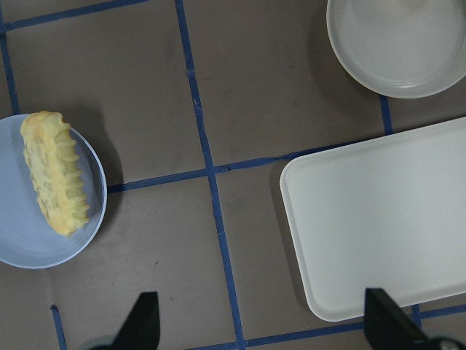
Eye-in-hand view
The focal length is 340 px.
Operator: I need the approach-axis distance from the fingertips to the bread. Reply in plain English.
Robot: 0.239m from the fingertips.
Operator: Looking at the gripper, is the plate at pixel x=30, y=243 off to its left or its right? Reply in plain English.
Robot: The plate at pixel x=30, y=243? left.
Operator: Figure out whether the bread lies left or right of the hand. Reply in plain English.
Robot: The bread? left.
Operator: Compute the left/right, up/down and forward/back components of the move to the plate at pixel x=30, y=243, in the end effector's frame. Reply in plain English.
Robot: You'd move 0.292m left, 0.069m down and 0.294m forward.
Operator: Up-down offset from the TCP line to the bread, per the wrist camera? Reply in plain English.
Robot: Offset is 0.053m up.
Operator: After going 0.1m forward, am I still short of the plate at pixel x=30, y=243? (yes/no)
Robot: Yes.
